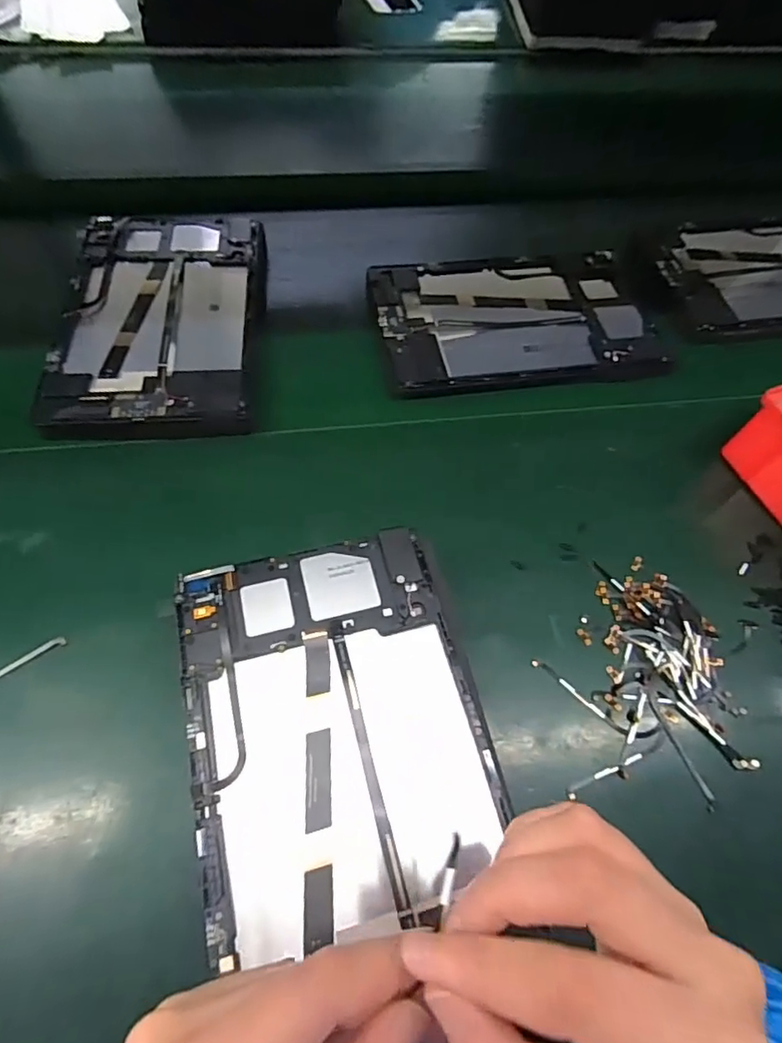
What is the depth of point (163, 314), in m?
0.45
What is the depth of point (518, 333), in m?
0.48
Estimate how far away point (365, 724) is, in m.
0.29
